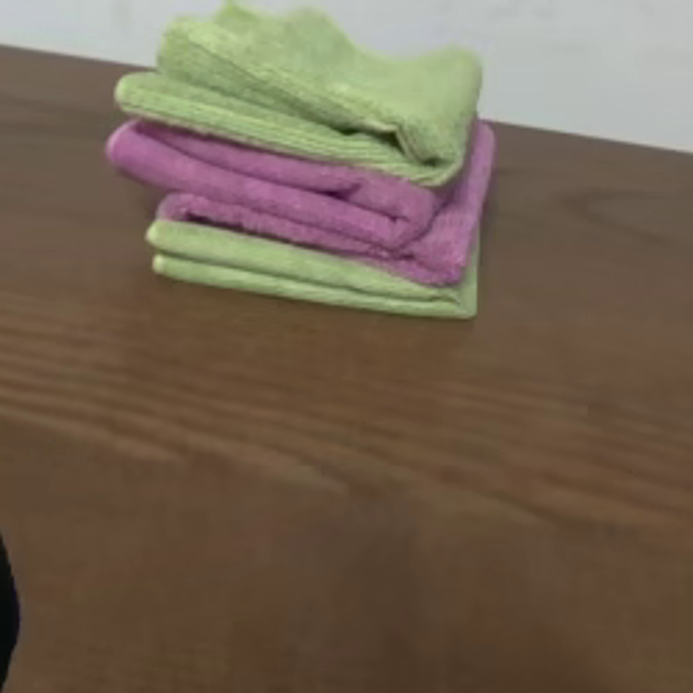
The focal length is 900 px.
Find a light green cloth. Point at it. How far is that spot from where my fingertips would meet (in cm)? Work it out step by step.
Where the fingertips would meet: at (408, 575), depth ≈ 9.5 cm
Light green cloth: at (264, 84), depth ≈ 38.9 cm
Forward = object depth − fingertip depth = 38.9 − 9.5 = 29.4 cm
Right of the fingertips ≈ -6.5 cm
Down from the fingertips ≈ -10.8 cm
Total distance = √(forward² + right² + down²) = √(29.4² + (-6.5)² + (-10.8)²) = 32.0 cm
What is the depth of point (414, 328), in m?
0.414
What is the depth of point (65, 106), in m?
0.570
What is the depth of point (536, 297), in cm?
44.8
